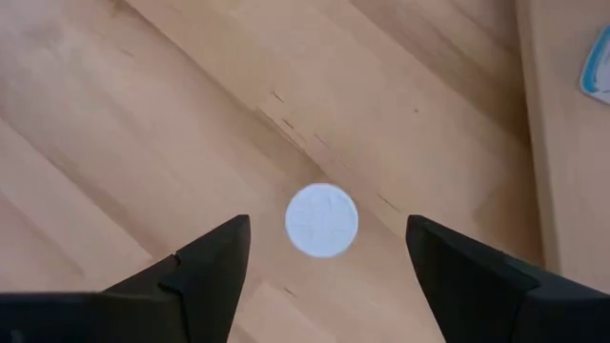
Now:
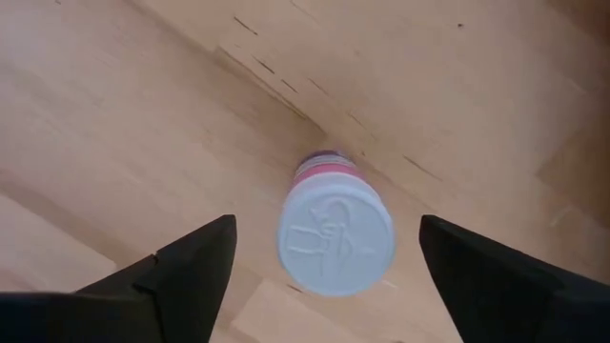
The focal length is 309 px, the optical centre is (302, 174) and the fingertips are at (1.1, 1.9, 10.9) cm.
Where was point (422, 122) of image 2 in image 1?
[390, 171]
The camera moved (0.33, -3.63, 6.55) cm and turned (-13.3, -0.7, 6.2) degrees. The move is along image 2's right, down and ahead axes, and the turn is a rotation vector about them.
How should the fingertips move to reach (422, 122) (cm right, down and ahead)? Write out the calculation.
In image 1: (390, 171)
Lens distortion: small
Without the rotation = (390, 171) rotated by (13.3, 0.7, -6.2) degrees = (392, 88)
Disparity in y = 88 - 122 = -34 px
Pixels from centre = 88 - 174 = -86 px
Depth = (focal length * move down - pixels from centre * move ahead) / disparity = (309 * (-3.63) - (-86) * 6.55) / (-34) = (-1121.67 - (-563.3)) / (-34) = -558.37 / (-34) = 16.4 cm
Right of the camera = (x - centre x) * depth / focal length = (422 - 302) * 16.4 / 309 = 6.4 cm
Down from the camera = (y - centre y) * depth / focal length = (122 - 174) * 16.4 / 309 = -2.8 cm
Offset = (right, down, depth) - fingertips = (6.4, -2.8, 16.4) - (1.1, 1.9, 10.9) = (5.3, -4.7, 5.5) cm
Between the fingers? no
